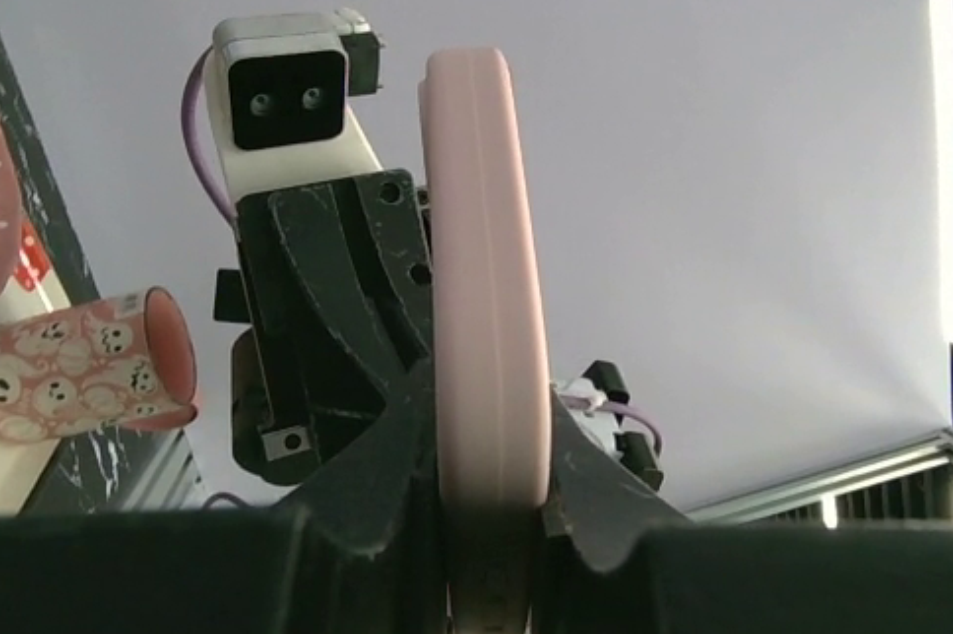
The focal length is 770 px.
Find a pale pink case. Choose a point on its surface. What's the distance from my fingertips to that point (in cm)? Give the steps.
Where the fingertips would meet: pixel (495, 384), depth ≈ 14.9 cm
Pale pink case: pixel (487, 292), depth ≈ 8.7 cm
Ahead = object depth − fingertip depth = 8.7 − 14.9 = -6.2 cm
Right of the fingertips ≈ 0.0 cm
Down from the fingertips ≈ -1.8 cm
Total distance = √(ahead² + right² + down²) = √((-6.2)² + 0.0² + (-1.8)²) = 6.5 cm
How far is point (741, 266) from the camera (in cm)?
90.1
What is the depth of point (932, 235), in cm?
92.1
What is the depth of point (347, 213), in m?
0.272
